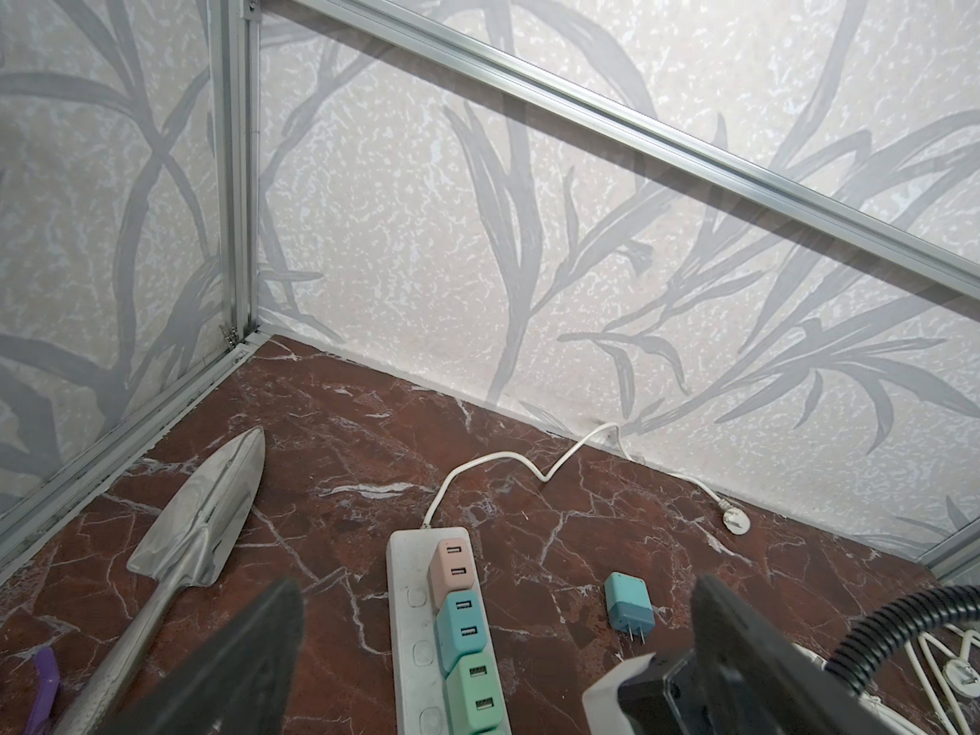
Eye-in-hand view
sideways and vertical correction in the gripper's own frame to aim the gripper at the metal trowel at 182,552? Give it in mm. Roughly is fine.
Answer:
You'd move 255 millimetres to the left and 190 millimetres down.
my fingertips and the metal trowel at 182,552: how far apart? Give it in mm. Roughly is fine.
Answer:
361 millimetres away.
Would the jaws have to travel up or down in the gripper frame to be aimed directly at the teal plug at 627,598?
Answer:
To aim directly at the teal plug at 627,598, the end effector must shift, in its own frame, down.
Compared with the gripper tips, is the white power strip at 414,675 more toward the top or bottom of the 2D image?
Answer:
The white power strip at 414,675 is closer to the bottom edge than the gripper tips.
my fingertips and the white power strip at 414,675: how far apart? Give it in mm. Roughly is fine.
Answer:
283 millimetres away.
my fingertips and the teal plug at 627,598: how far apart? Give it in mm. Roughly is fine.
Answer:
402 millimetres away.
